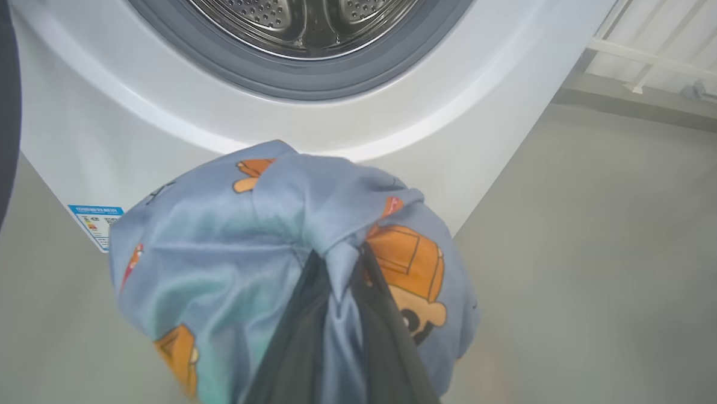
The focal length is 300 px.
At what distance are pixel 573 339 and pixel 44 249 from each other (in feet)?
2.803

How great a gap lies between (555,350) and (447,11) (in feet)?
1.710

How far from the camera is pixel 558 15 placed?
26.5 centimetres

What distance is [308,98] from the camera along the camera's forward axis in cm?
31.0

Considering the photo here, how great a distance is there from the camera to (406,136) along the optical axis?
1.152 ft

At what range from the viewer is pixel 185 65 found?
0.260 metres

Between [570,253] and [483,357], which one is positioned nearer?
[483,357]

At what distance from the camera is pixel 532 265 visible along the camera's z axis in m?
0.594

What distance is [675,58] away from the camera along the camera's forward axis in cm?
120.0

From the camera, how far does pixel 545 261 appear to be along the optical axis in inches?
23.95

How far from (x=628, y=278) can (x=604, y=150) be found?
1.873 ft

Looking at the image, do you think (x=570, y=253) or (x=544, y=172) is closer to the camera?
(x=570, y=253)

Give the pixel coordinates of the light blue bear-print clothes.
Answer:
[223,257]

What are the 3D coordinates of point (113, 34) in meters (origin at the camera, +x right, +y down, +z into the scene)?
(-0.203, -0.139, 0.229)

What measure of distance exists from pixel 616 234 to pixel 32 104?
1.040 meters

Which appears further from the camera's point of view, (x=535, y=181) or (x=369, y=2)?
(x=535, y=181)

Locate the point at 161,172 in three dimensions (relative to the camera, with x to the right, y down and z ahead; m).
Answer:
(-0.222, -0.033, 0.324)

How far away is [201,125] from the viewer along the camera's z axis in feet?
0.998
